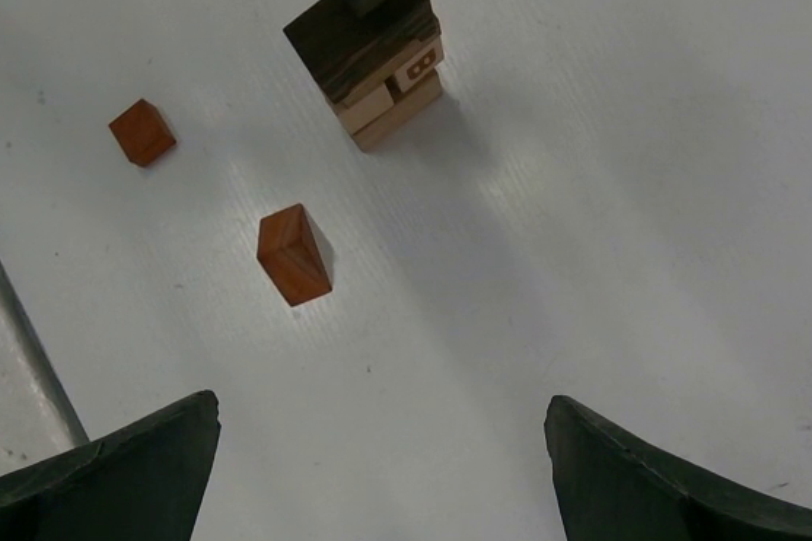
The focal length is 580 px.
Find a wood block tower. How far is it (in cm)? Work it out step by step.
Pixel: (368, 43)
Edge pixels: (319, 88), (434, 16)
Span in the image = sqrt((434 - 319)**2 + (88 - 16)**2) = 136 px
True span ~ 6.2 cm
Depth = focal length * true span / span in the image = 580 * 6.2 / 136 = 26.4 cm
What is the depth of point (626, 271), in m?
0.327
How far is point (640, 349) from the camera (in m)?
0.327
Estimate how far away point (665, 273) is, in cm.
32.4
